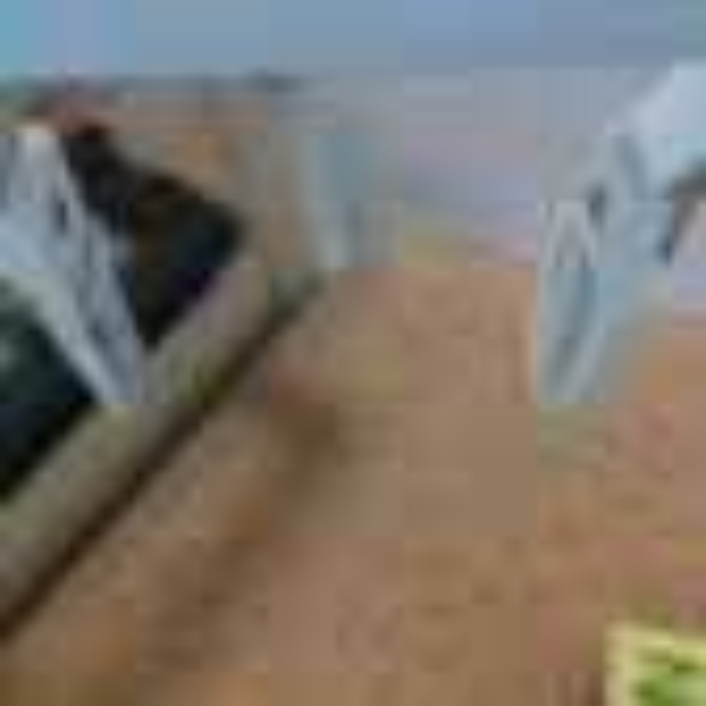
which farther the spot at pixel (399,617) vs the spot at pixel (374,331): The spot at pixel (374,331)
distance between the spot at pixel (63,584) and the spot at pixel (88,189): 19.4 centimeters
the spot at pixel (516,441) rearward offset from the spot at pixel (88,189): 7.0 centimeters
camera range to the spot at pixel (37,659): 41.2 centimeters
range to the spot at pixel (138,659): 40.5 centimeters
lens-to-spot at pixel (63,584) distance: 43.5 centimeters
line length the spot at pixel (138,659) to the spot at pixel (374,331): 21.3 centimeters
